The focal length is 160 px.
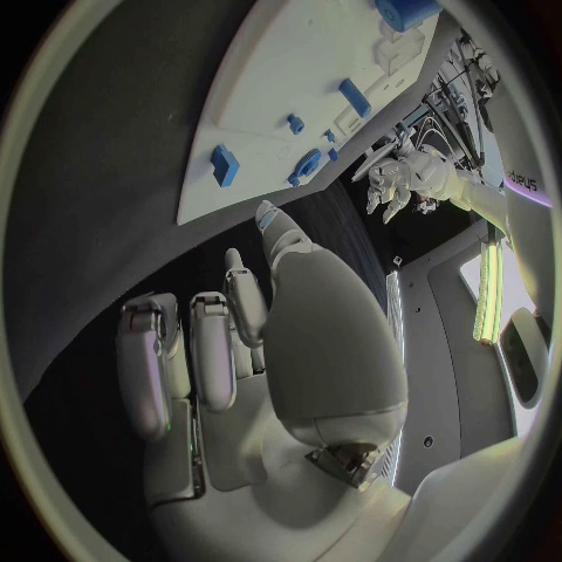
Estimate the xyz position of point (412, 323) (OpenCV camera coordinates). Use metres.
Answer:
(1.797, 0.456, 1.596)

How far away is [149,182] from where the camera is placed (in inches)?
3.77

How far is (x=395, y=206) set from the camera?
301mm

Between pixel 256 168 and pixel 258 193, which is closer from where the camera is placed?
pixel 256 168

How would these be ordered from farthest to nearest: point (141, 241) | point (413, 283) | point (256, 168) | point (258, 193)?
1. point (413, 283)
2. point (258, 193)
3. point (256, 168)
4. point (141, 241)

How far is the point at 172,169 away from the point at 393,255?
11.425ft

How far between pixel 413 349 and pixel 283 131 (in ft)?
6.99

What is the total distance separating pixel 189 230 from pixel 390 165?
44.9 centimetres

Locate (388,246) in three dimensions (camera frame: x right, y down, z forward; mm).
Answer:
(2167, -530, 2592)

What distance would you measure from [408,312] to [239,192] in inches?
100.43

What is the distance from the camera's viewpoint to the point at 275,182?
0.28m

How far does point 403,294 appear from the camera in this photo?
2.11 metres

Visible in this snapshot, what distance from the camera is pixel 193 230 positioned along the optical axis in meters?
0.22

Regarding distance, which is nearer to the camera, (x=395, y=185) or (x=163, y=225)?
(x=163, y=225)

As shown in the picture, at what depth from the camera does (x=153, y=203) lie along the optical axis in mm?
118

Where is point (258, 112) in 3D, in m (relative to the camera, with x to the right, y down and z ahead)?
(-0.015, -0.108, 0.099)

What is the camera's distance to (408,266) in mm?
2473

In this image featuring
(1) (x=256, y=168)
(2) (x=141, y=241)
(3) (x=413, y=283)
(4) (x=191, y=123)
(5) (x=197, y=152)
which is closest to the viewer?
(4) (x=191, y=123)

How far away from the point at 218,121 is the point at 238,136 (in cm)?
4.1

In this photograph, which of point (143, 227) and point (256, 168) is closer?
point (143, 227)

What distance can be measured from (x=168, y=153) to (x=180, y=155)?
13 millimetres

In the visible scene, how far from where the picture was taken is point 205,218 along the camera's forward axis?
22.0cm

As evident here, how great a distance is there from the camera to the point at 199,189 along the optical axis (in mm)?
149
